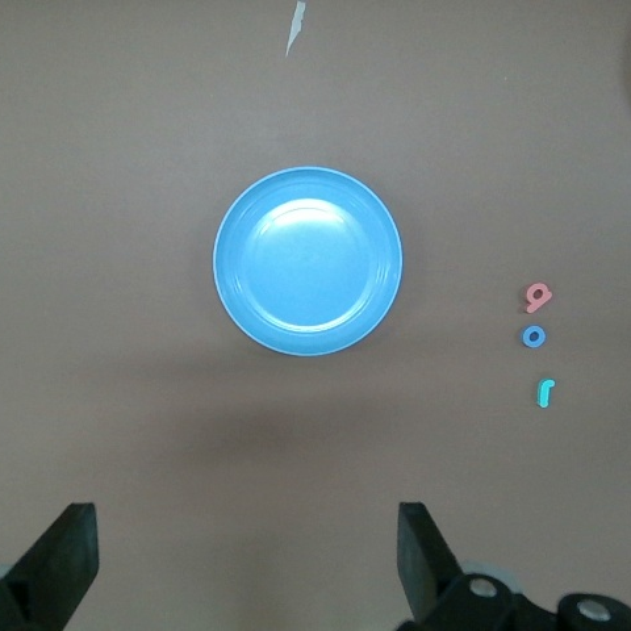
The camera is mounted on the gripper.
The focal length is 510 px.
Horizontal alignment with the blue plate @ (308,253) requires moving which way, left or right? Right.
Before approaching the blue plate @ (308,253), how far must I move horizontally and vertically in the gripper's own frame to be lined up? Right: 0.039 meters and up: 0.101 meters.
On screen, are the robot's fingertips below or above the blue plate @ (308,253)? Below.
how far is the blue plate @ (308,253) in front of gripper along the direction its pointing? 0.398 meters.
